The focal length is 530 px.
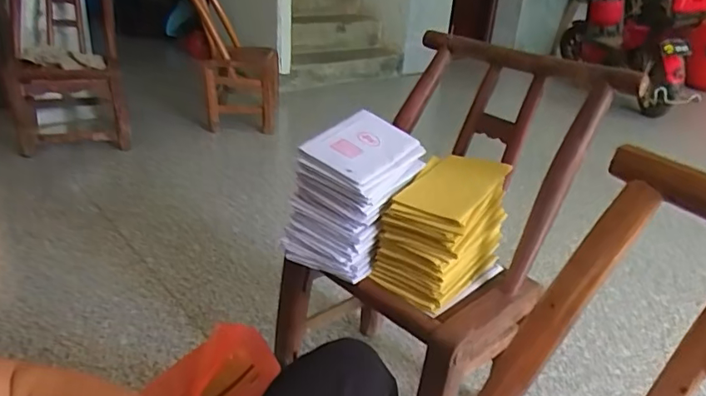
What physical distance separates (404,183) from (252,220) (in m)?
0.850

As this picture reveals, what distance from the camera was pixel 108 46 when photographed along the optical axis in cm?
208.2

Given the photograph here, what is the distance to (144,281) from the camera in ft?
4.305

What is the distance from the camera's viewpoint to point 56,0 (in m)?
1.990

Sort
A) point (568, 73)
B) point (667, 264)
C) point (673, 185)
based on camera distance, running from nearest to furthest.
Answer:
point (673, 185)
point (568, 73)
point (667, 264)

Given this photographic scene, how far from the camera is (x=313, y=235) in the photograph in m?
0.876

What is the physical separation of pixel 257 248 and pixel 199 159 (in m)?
0.688

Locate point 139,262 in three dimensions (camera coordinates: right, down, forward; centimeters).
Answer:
(-56.7, 17.1, 139.7)

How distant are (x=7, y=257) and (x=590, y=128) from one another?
1.430 m

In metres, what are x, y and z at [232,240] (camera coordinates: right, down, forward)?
(-0.347, 0.124, 1.518)

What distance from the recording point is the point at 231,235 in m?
1.542

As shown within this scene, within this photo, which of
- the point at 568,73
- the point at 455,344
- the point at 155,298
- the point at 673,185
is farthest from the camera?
the point at 155,298

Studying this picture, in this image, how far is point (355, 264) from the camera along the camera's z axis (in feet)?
2.780

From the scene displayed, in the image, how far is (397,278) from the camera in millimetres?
850

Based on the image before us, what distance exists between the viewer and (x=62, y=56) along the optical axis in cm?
194.2

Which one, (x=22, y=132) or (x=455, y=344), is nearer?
(x=455, y=344)

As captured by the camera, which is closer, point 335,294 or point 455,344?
point 455,344

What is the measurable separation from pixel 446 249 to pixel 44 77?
166.3 cm

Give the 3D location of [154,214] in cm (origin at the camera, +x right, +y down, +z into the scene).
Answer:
(-61.8, 5.1, 163.7)

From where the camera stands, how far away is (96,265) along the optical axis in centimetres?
135.0

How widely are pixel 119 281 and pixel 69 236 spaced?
286 millimetres

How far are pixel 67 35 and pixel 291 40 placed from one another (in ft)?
3.646

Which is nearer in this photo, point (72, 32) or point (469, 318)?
point (469, 318)
